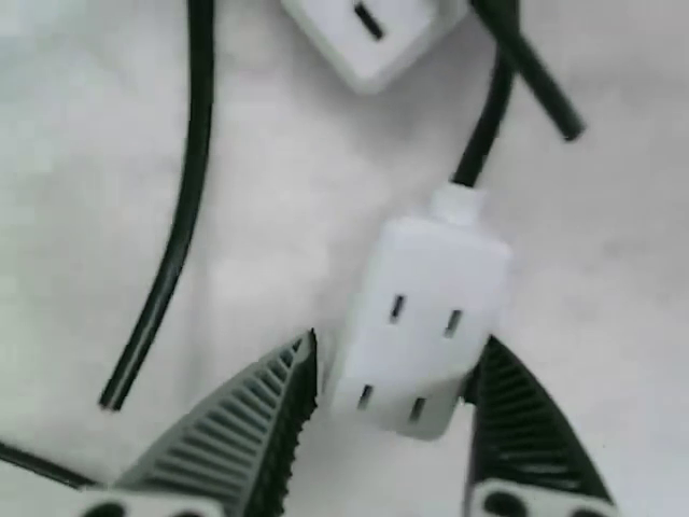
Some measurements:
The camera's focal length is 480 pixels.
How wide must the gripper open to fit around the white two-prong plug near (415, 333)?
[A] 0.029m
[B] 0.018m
A

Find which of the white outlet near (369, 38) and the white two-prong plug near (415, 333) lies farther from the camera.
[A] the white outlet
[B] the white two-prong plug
B

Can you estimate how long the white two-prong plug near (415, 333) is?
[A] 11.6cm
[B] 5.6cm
B

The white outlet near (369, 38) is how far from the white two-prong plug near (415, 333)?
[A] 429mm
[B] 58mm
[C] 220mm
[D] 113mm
B

